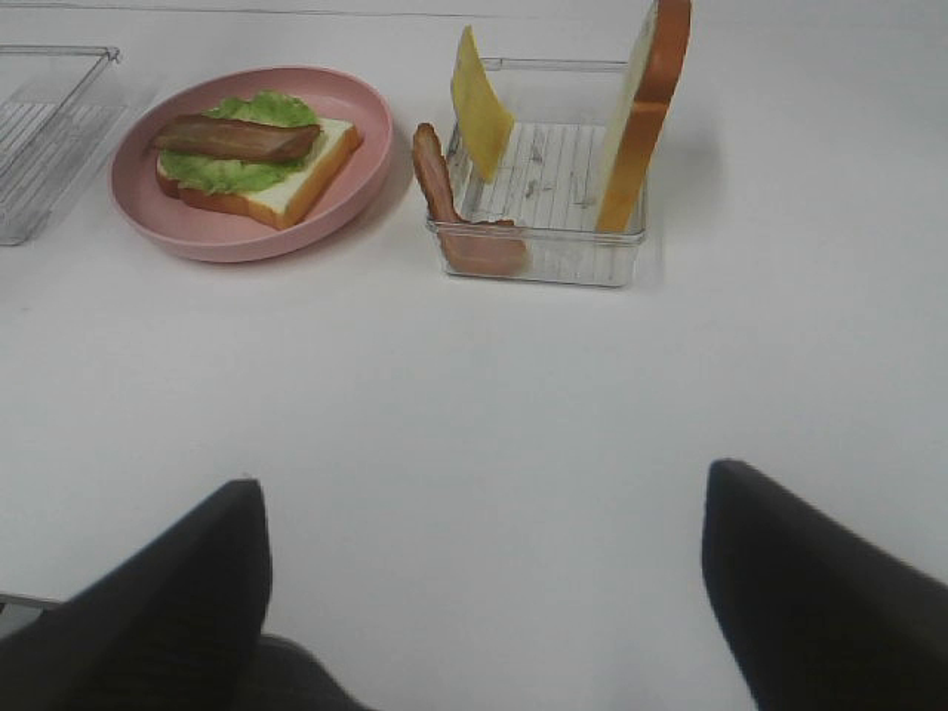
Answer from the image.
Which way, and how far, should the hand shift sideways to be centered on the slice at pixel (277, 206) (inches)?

Left by 4.9 inches

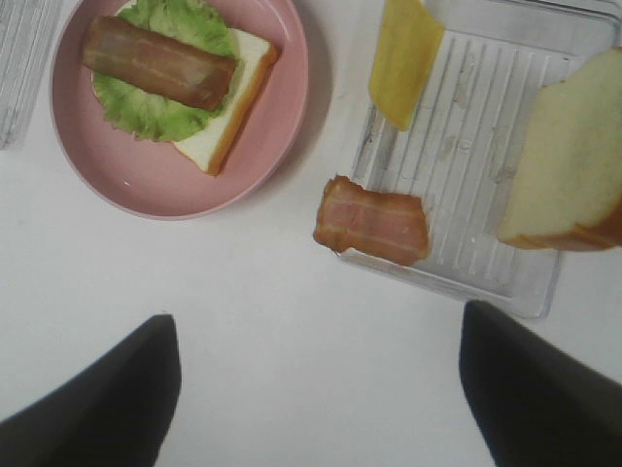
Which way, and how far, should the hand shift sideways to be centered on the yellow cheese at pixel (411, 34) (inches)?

Right by 2.8 inches

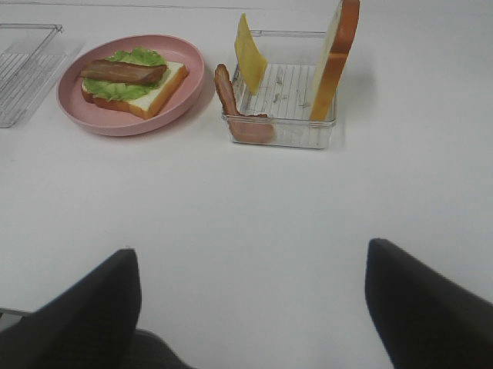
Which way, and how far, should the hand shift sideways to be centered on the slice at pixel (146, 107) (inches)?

Left by 4.8 inches

